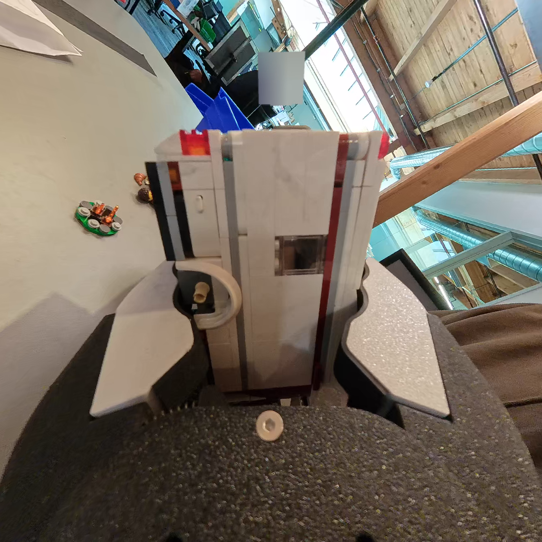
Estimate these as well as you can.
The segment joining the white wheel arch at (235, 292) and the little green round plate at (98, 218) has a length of 174 millimetres.
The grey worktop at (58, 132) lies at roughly 207 millimetres from the camera.
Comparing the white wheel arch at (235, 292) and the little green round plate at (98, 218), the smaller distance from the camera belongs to the white wheel arch.
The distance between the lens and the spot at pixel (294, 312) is 97 millimetres.
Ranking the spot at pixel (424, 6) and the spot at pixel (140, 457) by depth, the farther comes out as the spot at pixel (424, 6).
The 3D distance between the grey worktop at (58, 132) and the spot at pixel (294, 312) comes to 273 millimetres.
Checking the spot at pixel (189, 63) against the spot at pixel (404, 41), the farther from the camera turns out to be the spot at pixel (404, 41).
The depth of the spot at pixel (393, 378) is 63 millimetres.
